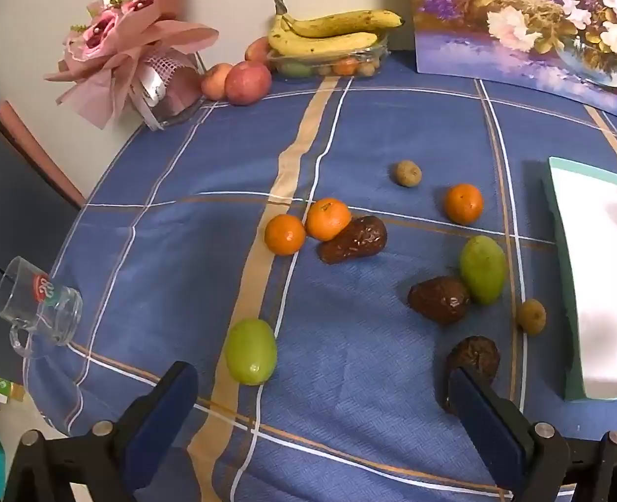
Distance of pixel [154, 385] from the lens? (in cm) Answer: That's 23.5 cm.
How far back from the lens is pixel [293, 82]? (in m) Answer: I'd estimate 0.449 m.
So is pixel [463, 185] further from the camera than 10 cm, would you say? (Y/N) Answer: Y
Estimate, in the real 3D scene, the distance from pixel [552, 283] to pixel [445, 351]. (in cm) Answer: They're about 11.9 cm apart.
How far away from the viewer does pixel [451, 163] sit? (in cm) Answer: The camera is 28.1 cm from pixel [451, 163].
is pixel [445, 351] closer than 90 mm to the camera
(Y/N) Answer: N
